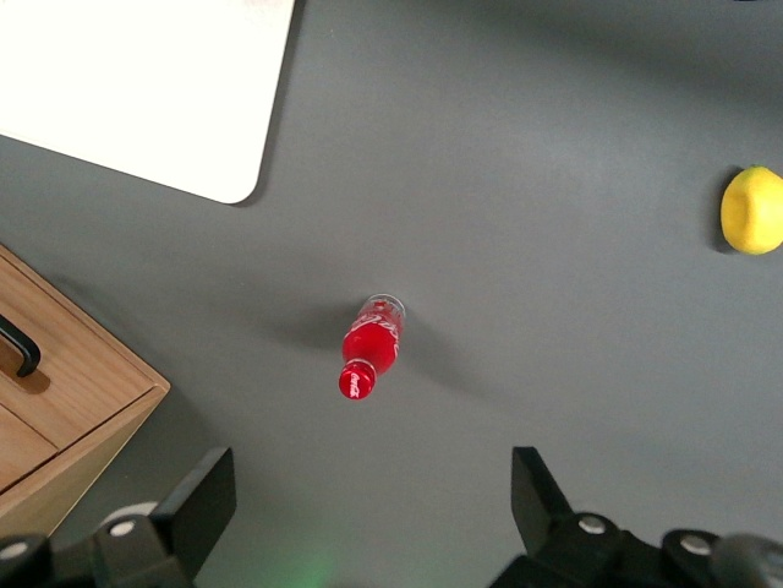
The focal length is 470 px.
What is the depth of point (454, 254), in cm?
53.2
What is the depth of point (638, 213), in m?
0.506
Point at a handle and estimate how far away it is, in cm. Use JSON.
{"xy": [31, 354], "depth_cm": 45.9}
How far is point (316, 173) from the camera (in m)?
0.522
